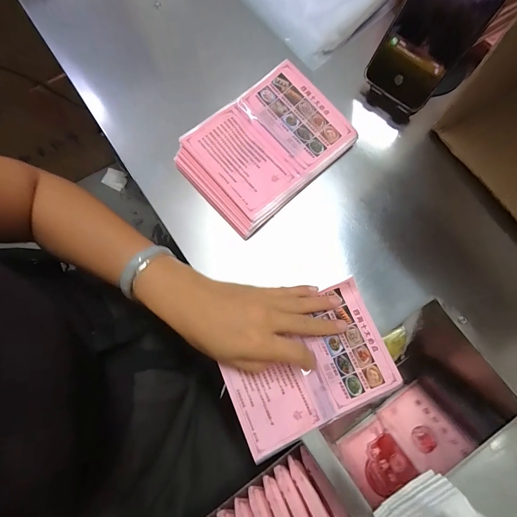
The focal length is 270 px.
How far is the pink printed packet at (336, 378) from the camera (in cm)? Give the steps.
Endpoints: (234, 410), (378, 332)
Physical size ≈ 16.1 cm
Size in the image = √((378 - 234)² + (410 - 332)²) = 164 px
Distance = focal length × physical size / size in the image = 270 × 16.1 / 164 = 26.5 cm
